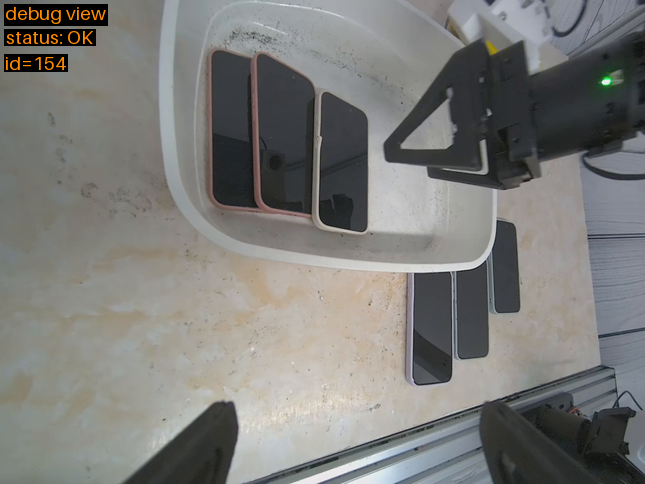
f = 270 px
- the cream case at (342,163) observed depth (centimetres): 30.1
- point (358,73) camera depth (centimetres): 35.2
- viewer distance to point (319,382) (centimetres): 28.8
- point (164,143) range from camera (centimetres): 19.1
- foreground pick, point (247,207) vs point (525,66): point (525,66)
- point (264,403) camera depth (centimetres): 26.5
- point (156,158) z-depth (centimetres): 25.7
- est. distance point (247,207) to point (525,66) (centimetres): 23.2
